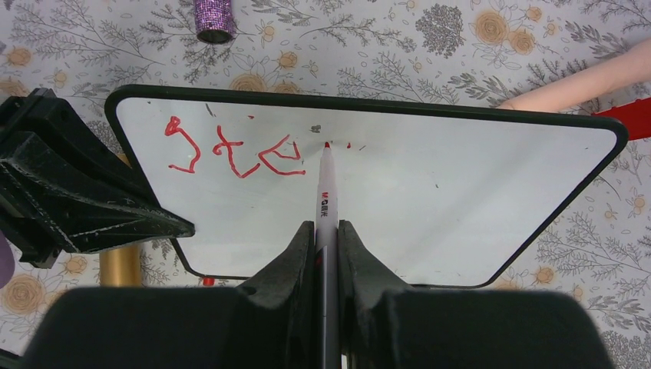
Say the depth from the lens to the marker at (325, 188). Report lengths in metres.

0.154

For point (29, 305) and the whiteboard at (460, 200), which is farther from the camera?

point (29, 305)

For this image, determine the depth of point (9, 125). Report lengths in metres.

0.184

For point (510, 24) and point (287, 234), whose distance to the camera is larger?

point (510, 24)

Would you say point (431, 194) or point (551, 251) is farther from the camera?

point (551, 251)

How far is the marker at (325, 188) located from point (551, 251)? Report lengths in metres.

0.347

